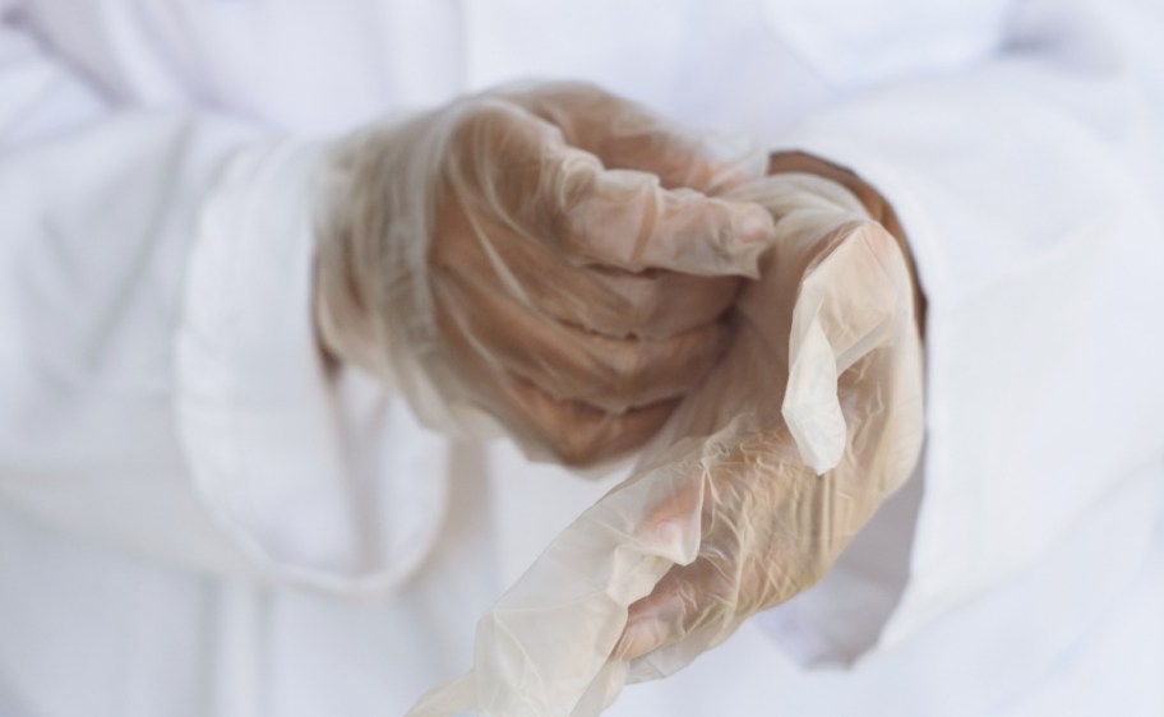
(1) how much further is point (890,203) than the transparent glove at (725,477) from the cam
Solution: 10.2 cm.
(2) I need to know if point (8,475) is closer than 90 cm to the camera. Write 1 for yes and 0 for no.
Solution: 1
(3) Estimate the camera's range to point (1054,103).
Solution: 62.4 cm.
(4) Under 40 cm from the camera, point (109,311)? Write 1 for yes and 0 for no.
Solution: 0
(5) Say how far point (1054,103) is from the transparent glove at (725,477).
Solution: 26.0 cm.
